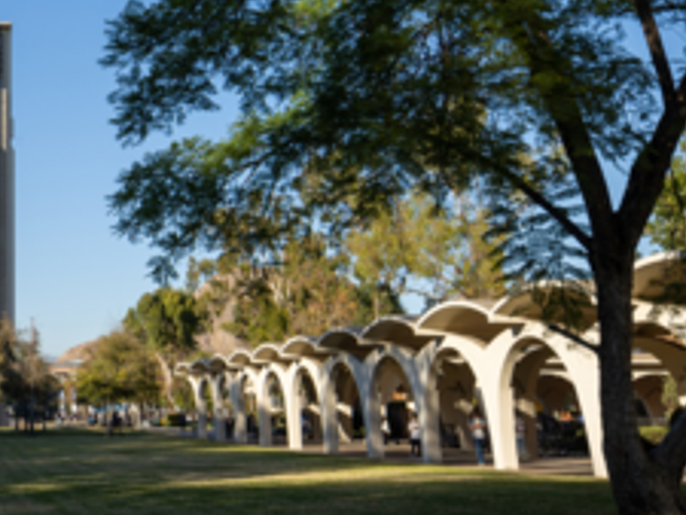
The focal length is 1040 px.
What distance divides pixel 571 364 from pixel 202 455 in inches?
573

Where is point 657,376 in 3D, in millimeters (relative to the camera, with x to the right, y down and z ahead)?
(10425, 3965, 35228)

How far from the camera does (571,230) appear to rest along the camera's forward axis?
11.8 meters

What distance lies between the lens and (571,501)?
14384 mm

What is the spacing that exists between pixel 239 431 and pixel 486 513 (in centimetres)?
2965

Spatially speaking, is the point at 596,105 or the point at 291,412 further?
the point at 291,412

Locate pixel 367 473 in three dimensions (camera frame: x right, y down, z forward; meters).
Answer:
(0.48, 4.37, 21.06)

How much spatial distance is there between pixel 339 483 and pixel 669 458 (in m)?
8.42

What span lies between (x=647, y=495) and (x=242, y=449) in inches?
994

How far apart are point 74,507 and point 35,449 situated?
79.6ft

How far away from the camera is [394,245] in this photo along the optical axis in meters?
42.4

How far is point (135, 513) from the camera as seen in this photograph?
45.1 feet

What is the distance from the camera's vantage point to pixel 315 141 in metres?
11.6

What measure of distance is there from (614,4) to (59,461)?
2108cm

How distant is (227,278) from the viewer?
1558 cm

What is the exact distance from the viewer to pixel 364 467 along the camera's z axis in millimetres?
23360

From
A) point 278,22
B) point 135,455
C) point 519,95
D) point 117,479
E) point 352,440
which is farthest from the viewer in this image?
point 352,440

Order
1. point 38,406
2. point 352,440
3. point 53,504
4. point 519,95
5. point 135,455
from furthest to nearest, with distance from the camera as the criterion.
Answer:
point 38,406 > point 352,440 > point 135,455 > point 53,504 > point 519,95

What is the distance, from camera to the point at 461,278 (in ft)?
137

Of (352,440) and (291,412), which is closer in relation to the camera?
(291,412)

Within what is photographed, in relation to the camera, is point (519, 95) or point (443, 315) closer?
point (519, 95)

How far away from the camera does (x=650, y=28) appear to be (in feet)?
39.1

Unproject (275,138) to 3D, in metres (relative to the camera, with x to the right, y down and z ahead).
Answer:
(-0.77, -1.35, 11.88)
